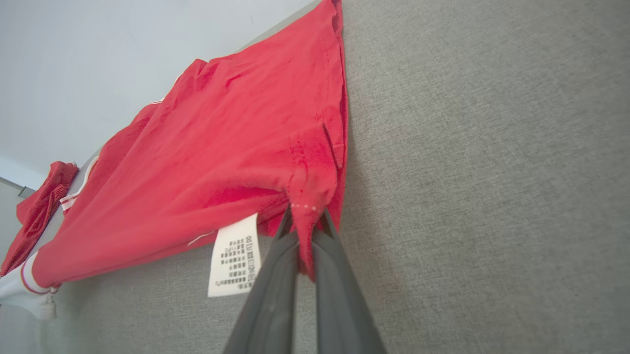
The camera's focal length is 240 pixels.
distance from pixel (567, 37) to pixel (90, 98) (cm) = 98.5
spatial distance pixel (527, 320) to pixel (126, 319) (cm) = 27.5
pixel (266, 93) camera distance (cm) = 23.9
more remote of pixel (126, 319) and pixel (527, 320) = pixel (126, 319)
